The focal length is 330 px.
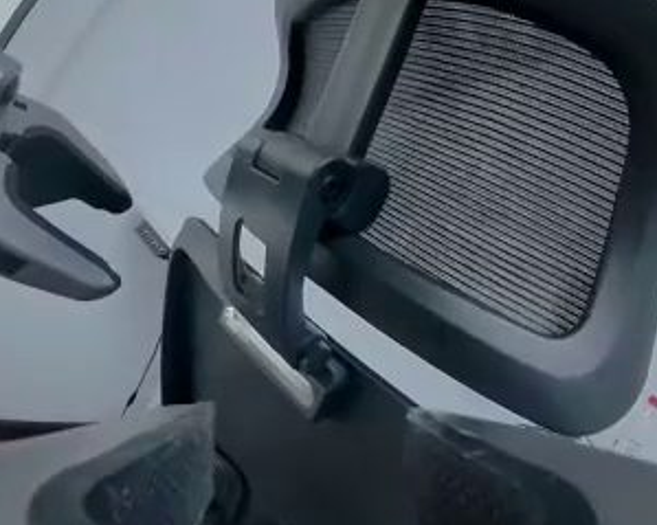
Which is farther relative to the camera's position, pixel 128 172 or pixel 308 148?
pixel 128 172

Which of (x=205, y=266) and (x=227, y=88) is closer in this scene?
(x=205, y=266)

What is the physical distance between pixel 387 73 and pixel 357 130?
31 mm

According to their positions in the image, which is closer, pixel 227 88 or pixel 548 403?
pixel 548 403

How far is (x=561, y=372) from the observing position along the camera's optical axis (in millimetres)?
115

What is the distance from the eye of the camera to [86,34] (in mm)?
475

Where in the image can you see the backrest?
[269, 425]

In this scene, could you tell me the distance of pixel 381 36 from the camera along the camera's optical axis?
13.9 cm

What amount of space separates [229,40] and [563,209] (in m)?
0.883

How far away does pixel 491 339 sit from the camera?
129mm

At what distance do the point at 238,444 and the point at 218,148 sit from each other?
2.482 ft

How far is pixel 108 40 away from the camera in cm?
51.9

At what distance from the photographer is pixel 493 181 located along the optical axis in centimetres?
14.2

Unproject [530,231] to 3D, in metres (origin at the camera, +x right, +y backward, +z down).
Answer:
(0.091, -0.136, -0.013)

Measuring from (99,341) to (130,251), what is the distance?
11.31 inches

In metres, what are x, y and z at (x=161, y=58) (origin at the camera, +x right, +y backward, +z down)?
(-0.378, -0.630, -0.467)

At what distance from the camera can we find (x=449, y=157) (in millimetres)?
150

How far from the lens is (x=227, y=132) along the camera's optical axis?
2.810 feet
